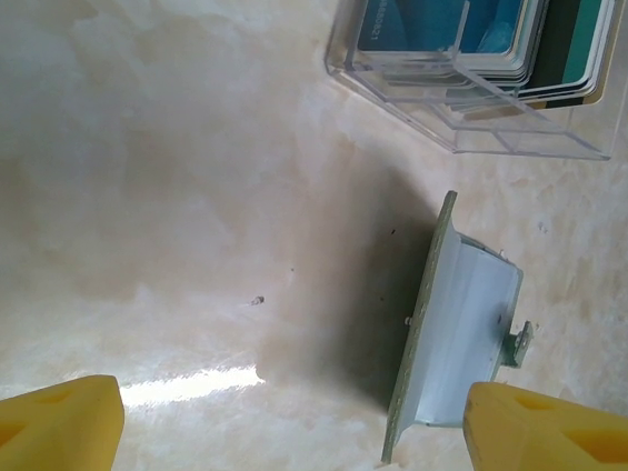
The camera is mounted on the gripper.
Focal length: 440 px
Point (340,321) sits 19.4 centimeters from the camera.
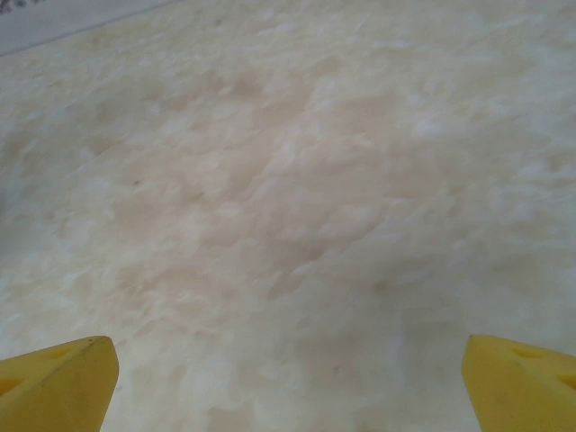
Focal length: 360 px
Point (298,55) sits 36.4 centimeters from the camera.
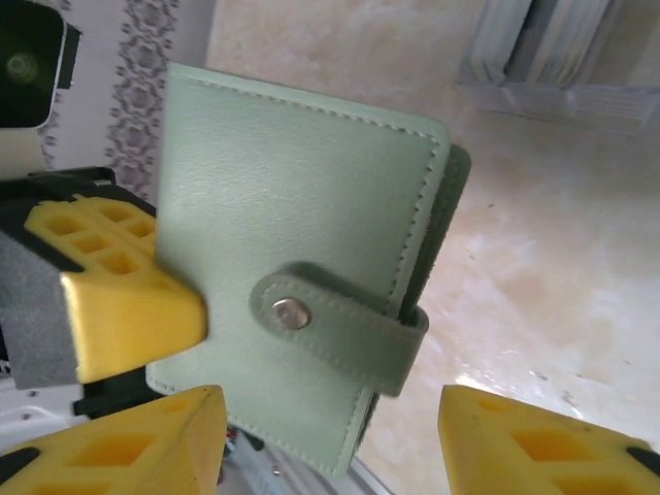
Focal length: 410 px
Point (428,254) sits 9.6 centimeters from the camera.
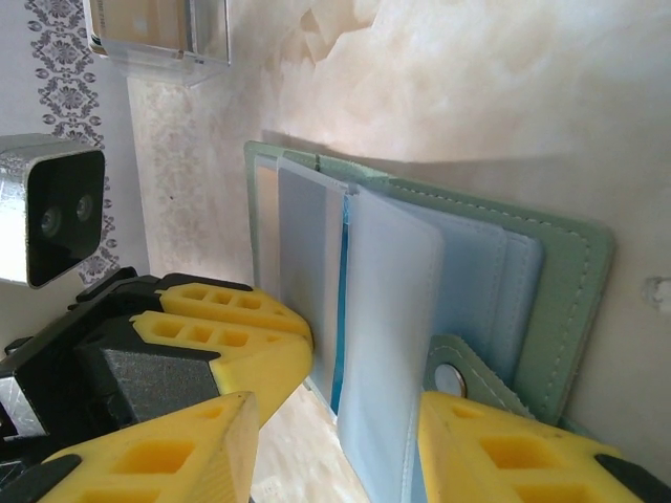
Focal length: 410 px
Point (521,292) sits 8.8 centimeters from the camera.
